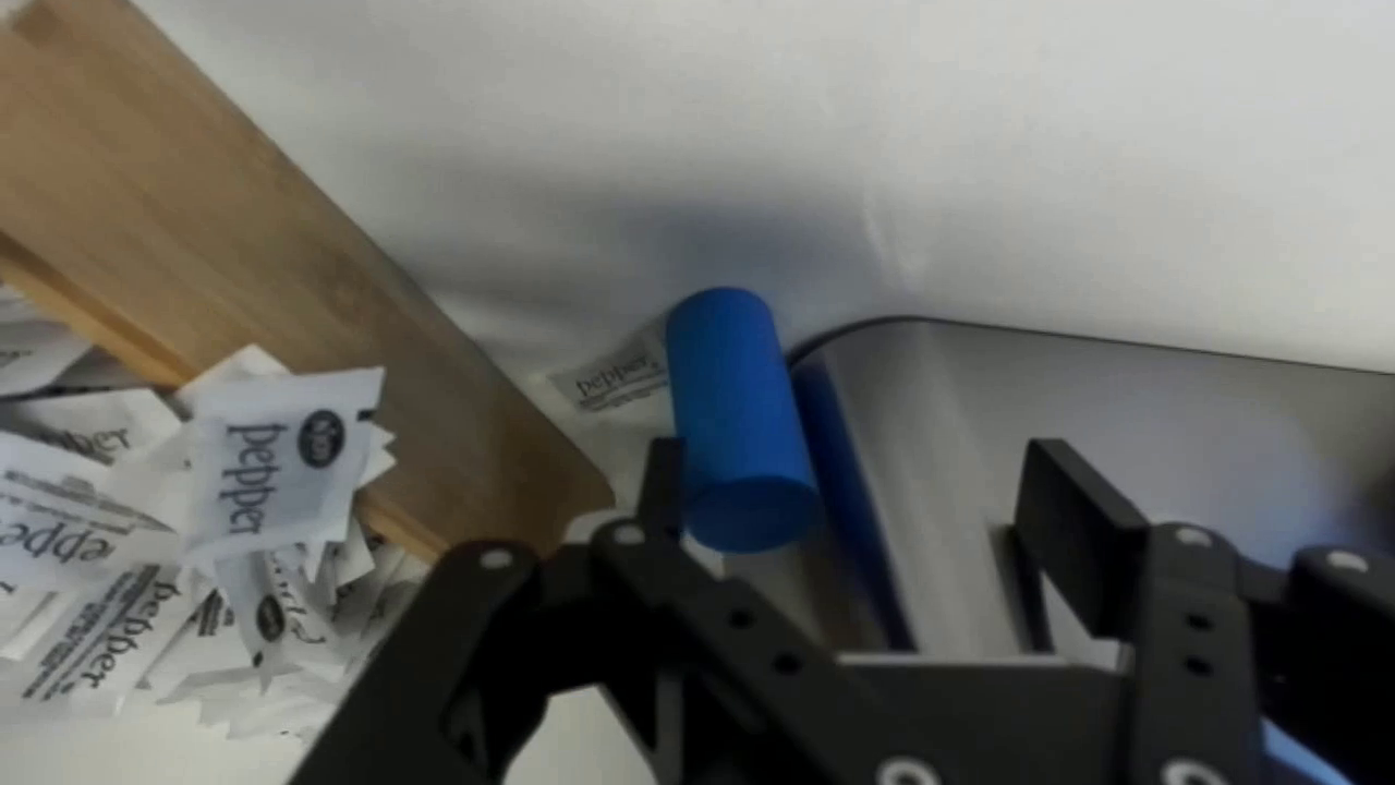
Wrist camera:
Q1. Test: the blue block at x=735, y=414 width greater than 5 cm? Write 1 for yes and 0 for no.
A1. 0

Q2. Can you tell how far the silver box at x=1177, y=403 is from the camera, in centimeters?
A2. It's 21.9 cm away.

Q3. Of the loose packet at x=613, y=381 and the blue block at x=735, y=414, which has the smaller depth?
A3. The nearer one is the blue block.

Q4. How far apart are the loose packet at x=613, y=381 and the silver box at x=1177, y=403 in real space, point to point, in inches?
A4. That's roughly 6.1 in.

